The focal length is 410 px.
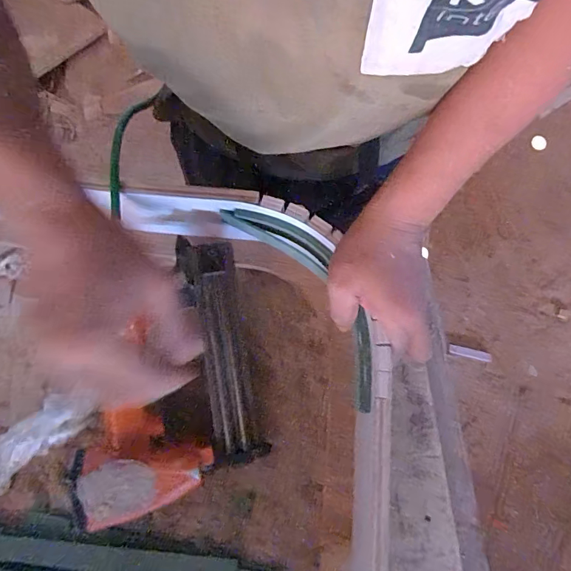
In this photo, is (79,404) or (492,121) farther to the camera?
(79,404)

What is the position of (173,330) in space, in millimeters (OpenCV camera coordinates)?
(-77, 31, 282)

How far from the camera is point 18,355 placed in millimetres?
436

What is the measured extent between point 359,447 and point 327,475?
44 mm

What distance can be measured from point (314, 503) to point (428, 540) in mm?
112

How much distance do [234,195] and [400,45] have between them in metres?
0.206

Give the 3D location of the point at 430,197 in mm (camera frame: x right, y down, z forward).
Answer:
(112, -68, 317)

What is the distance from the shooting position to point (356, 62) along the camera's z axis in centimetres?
23.9

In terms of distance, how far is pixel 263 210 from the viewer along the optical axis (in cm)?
38.8

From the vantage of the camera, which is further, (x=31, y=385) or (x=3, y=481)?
(x=31, y=385)

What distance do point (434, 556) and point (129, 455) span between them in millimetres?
296

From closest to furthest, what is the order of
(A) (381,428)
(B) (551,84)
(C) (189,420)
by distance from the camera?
(B) (551,84) → (A) (381,428) → (C) (189,420)

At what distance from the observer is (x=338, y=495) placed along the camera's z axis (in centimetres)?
39.4

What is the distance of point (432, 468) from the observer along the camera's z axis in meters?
0.408

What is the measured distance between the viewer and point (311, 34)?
0.228 m

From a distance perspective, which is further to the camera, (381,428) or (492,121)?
(381,428)

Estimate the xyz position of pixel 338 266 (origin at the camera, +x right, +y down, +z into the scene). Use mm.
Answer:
(44, -15, 339)

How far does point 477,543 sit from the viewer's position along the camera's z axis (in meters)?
0.404

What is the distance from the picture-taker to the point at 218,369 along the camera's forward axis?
0.389 meters

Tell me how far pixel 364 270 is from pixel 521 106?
155 millimetres

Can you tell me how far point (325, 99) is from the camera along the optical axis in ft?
0.912

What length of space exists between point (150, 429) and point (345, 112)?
30.9cm

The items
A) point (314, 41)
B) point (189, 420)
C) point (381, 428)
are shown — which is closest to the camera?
point (314, 41)
